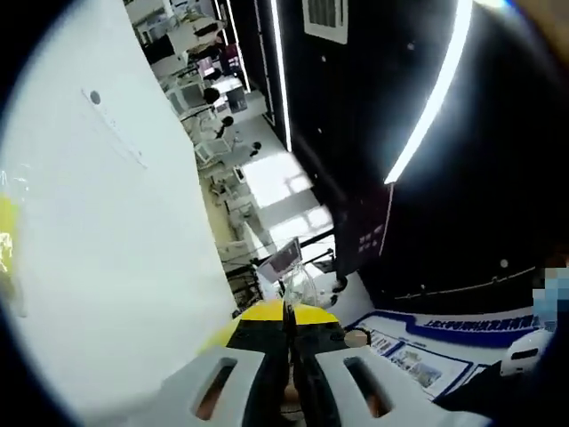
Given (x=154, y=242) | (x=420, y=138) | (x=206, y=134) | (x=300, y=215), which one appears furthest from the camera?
(x=300, y=215)

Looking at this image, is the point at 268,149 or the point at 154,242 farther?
the point at 268,149

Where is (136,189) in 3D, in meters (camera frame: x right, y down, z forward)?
(-0.337, -0.053, 0.316)

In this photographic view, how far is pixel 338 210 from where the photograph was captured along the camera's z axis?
76.1 cm

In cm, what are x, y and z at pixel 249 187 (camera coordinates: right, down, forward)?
(-101.9, -70.2, 490.0)

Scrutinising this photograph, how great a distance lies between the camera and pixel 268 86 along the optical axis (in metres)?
4.894

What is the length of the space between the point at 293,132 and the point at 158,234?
5.269 m

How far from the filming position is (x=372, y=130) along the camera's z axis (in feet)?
7.956

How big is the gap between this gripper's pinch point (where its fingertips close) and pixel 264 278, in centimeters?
82.0

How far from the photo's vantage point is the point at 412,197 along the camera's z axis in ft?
7.198

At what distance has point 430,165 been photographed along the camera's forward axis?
1.709 meters

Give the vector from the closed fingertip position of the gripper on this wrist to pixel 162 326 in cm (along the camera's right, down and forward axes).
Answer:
(-21.3, 14.3, 10.2)

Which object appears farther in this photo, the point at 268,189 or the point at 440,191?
the point at 268,189

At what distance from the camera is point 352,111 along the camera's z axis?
2611mm

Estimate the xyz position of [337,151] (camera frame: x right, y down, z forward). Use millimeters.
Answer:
(1021, -1276, 3640)

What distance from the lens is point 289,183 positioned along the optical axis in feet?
18.006

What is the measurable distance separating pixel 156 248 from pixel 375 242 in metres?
1.047

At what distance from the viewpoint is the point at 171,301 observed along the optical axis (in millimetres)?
293

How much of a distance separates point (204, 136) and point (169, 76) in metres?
1.154

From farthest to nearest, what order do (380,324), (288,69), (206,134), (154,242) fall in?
(288,69) > (380,324) > (206,134) > (154,242)

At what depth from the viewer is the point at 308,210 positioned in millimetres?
5240

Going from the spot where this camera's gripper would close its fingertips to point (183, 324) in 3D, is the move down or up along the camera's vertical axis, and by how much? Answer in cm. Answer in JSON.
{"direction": "down", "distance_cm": 17.2}

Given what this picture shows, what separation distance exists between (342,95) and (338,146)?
110.8 centimetres

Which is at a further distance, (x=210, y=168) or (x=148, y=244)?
(x=210, y=168)

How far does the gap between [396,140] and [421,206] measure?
96.1 cm

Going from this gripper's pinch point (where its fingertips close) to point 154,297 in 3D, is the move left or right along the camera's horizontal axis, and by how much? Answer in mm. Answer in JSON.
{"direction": "left", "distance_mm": 235}

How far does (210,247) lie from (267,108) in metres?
6.499
